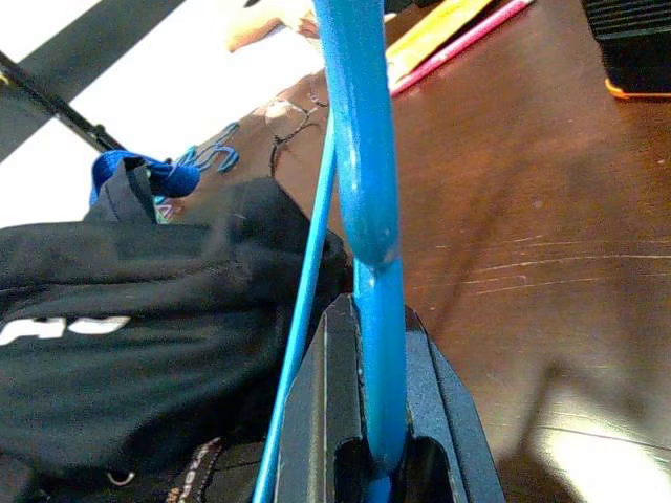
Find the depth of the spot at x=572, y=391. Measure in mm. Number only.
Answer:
147
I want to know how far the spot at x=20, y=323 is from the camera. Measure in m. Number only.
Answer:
0.176
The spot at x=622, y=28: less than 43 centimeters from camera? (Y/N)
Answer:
Y
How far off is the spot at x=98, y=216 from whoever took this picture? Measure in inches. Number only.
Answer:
13.6
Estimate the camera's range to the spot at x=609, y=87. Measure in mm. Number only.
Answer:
225
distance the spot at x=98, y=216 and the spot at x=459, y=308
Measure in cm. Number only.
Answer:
29.7
